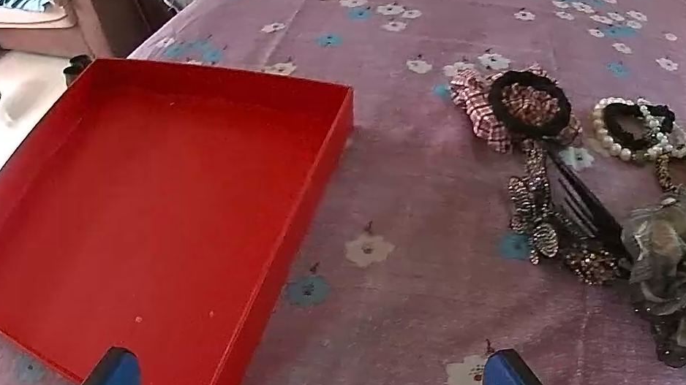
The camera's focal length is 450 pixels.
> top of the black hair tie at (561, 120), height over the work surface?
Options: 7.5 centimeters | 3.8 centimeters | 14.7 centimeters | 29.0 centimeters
3.8 centimeters
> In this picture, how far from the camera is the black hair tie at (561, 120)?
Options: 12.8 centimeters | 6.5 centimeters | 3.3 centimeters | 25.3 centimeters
25.3 centimeters
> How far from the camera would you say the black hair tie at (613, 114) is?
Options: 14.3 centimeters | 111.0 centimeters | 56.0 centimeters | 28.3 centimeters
28.3 centimeters
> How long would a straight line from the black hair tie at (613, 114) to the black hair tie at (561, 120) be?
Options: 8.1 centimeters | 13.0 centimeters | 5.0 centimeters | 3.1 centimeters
8.1 centimeters
